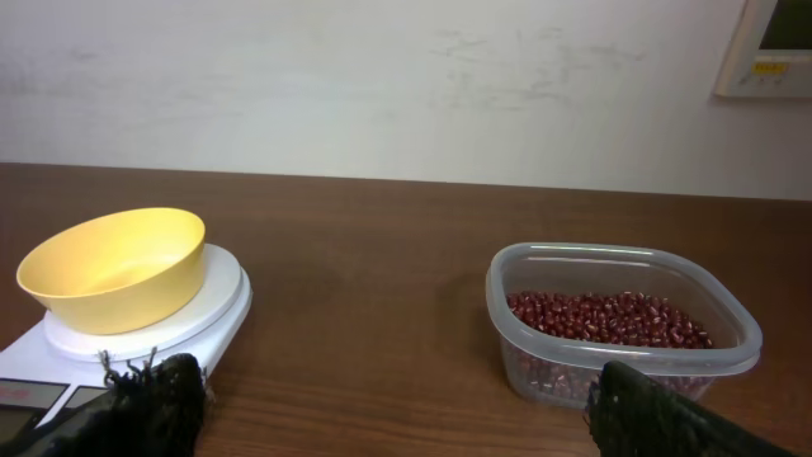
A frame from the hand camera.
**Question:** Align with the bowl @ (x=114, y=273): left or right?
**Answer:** left

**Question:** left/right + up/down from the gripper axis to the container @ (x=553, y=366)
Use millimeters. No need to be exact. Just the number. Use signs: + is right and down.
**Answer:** [93, 112]

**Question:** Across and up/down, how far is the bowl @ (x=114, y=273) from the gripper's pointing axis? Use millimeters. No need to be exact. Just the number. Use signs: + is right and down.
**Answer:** [-243, 106]

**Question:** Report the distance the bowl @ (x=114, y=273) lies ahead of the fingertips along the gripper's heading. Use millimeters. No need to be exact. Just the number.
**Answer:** 222

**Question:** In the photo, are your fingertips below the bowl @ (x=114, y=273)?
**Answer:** yes

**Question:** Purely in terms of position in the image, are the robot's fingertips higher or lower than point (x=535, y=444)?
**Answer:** higher

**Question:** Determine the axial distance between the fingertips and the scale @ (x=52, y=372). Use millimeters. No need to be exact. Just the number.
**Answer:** 139

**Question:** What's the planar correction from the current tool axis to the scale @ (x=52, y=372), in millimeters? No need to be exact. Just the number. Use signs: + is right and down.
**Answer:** [-240, 135]

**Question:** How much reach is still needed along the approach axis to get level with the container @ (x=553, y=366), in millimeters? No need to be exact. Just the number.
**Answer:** 124

